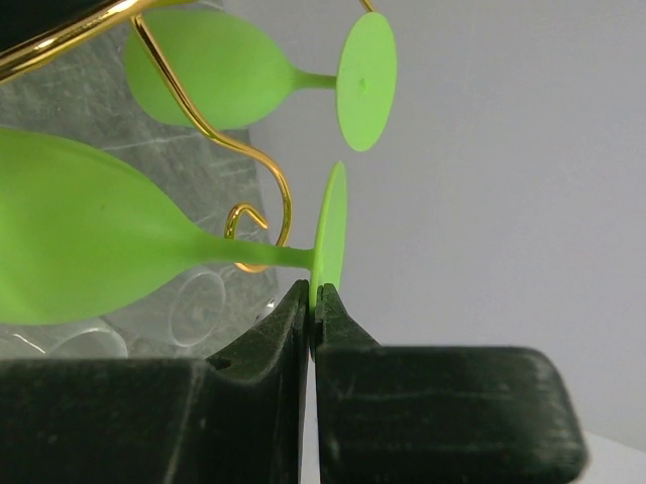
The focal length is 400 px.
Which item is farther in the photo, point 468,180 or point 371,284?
point 371,284

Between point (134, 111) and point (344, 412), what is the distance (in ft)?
1.466

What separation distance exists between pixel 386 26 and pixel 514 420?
23.5 centimetres

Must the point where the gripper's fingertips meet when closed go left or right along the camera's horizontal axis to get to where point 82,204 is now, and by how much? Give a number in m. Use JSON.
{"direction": "left", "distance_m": 0.084}

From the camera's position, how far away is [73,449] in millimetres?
30

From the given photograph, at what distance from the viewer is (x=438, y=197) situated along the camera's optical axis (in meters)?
0.491

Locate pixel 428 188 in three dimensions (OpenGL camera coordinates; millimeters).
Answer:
(121, 63, -492)

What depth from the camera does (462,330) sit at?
583 mm

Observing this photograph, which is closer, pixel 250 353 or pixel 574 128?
pixel 250 353

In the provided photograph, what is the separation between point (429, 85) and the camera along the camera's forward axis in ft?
1.386

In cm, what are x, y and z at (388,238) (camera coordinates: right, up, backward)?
(8.1, 0.1, -56.3)

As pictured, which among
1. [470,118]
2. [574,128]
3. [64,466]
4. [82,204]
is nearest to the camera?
[64,466]

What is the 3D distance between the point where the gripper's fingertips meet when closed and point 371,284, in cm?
48.4

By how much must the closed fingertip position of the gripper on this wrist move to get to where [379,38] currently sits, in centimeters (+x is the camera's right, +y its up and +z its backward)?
(3.0, 13.0, -7.3)

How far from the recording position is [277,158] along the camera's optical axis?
58.1 centimetres

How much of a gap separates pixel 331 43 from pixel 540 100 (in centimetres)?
23.0

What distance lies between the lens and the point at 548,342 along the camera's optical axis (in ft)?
1.722

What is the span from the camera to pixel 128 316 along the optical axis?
283mm

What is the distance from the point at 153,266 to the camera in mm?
150

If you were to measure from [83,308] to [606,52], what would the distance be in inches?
16.69

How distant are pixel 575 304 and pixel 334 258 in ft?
1.430

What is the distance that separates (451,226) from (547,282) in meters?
0.133

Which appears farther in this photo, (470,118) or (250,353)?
(470,118)

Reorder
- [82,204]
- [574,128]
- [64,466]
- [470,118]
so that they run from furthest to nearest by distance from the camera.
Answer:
[470,118] → [574,128] → [82,204] → [64,466]

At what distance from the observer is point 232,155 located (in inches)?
21.72

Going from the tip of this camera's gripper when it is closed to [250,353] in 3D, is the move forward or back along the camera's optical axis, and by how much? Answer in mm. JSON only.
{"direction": "back", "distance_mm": 70}

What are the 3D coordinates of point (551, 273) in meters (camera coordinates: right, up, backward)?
(0.265, -0.042, -0.473)
